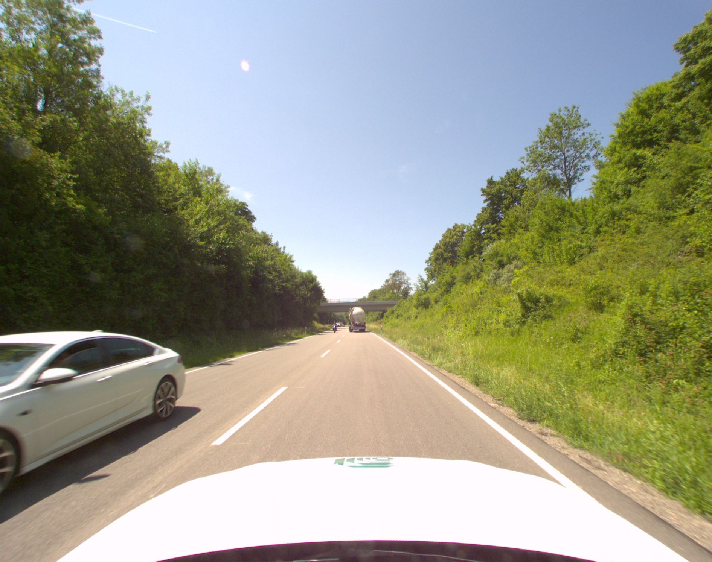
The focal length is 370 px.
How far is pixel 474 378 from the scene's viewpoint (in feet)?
29.4

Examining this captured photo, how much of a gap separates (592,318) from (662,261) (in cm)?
408

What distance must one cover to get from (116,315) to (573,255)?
26.2 m

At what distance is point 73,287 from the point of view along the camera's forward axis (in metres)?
13.2

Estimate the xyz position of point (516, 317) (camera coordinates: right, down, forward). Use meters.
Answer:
(8.16, 1.89, 18.48)

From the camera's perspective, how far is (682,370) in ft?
25.1

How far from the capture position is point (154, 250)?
18524 mm

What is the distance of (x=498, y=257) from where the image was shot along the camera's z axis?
37.6m

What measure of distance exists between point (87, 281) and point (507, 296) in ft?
73.2

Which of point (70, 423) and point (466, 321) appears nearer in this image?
point (70, 423)

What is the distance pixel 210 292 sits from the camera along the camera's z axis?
80.0 ft

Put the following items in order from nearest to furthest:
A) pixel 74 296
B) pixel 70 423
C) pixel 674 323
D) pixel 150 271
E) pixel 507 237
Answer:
1. pixel 70 423
2. pixel 674 323
3. pixel 74 296
4. pixel 150 271
5. pixel 507 237

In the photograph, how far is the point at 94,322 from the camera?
14.9m

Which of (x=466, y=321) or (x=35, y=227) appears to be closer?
(x=35, y=227)

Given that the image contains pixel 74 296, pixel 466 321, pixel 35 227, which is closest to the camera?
pixel 35 227

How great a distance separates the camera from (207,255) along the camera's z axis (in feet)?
80.2

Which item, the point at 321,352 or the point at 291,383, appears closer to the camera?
the point at 291,383

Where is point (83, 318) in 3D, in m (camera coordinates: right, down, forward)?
(-10.20, 1.43, 13.68)

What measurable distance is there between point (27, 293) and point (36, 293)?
23cm

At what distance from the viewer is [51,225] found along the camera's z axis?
12695 mm

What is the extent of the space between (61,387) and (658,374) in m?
11.1

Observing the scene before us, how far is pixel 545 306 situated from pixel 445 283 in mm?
37240

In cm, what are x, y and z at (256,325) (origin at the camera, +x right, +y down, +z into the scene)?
(-1072, 478, 3896)
